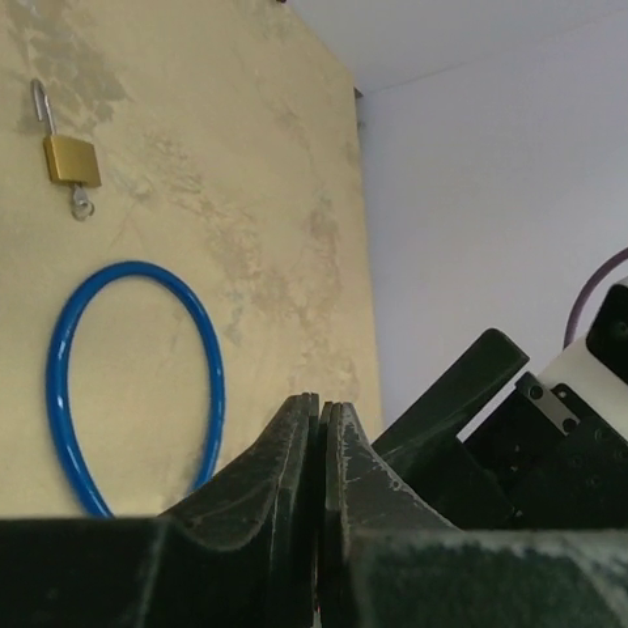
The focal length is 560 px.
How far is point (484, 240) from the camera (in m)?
0.859
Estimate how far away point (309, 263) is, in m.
0.708
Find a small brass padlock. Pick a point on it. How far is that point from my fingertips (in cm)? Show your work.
Where the fingertips would meet: at (322, 411), depth ≈ 14.8 cm
Small brass padlock: at (72, 157), depth ≈ 39.0 cm
Forward = object depth - fingertip depth = 39.0 - 14.8 = 24.2 cm
Right of the fingertips ≈ -18.8 cm
Down from the fingertips ≈ -13.7 cm
Total distance = sqrt(forward^2 + right^2 + down^2) = sqrt(24.2^2 + (-18.8)^2 + (-13.7)^2) = 33.6 cm
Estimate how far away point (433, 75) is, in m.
0.935
